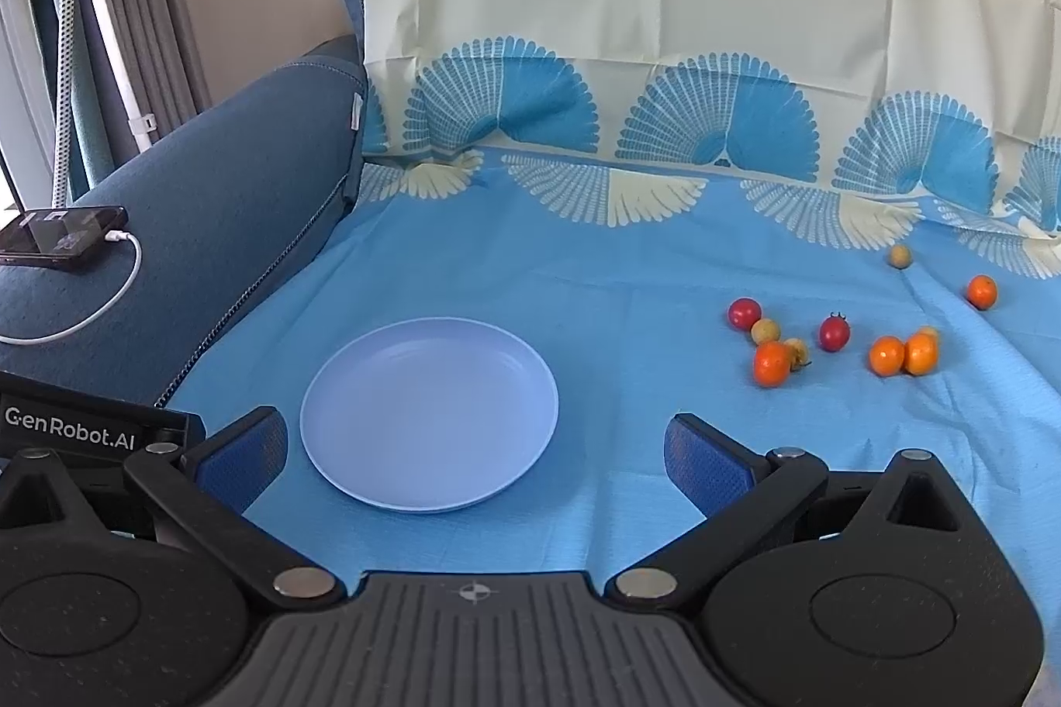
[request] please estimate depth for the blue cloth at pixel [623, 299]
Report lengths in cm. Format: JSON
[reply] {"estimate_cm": 52.9}
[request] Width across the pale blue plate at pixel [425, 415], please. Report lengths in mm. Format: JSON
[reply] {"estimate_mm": 190}
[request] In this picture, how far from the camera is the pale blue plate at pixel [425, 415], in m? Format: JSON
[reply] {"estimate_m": 0.433}
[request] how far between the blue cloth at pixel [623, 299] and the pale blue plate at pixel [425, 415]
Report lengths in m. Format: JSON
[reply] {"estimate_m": 0.217}
